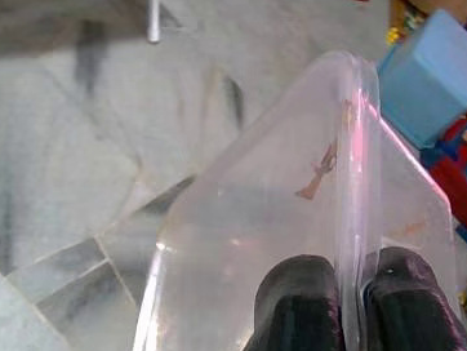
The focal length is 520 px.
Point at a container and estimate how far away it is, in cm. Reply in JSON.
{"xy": [431, 75], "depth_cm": 117.9}
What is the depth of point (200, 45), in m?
1.054
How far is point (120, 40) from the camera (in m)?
0.950
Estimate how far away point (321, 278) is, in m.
0.082
